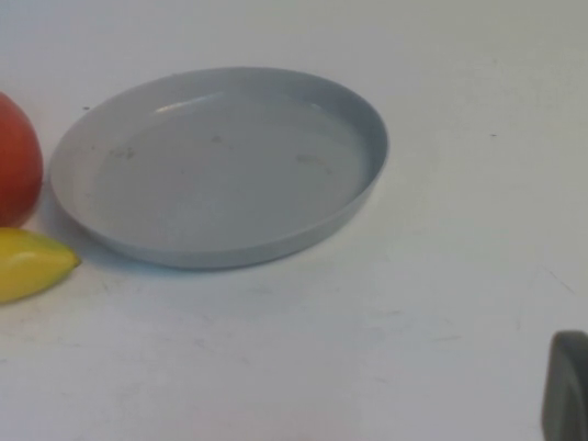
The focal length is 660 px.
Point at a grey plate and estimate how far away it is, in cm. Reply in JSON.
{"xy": [218, 167], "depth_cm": 38.1}
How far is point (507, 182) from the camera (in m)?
0.371
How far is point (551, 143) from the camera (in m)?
0.401
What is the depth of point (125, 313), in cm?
29.9
